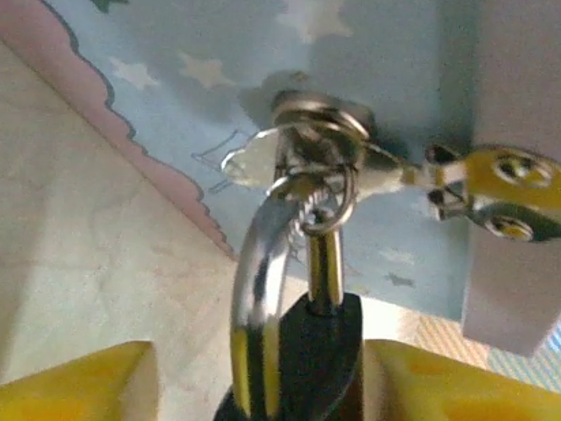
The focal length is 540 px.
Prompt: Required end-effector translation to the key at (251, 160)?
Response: 0.1 centimetres left / 4.0 centimetres up / 0.0 centimetres forward

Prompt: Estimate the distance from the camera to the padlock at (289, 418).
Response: 7.3 centimetres

